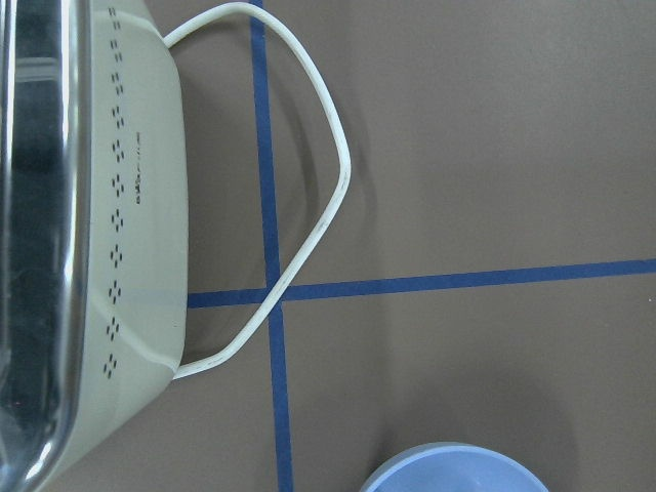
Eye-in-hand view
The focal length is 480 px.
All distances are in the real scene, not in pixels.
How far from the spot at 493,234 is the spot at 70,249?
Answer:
Roughly 27.7 centimeters in a straight line.
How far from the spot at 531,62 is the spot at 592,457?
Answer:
Roughly 28.8 centimeters in a straight line.
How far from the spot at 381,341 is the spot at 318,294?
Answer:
Roughly 5.5 centimeters in a straight line.
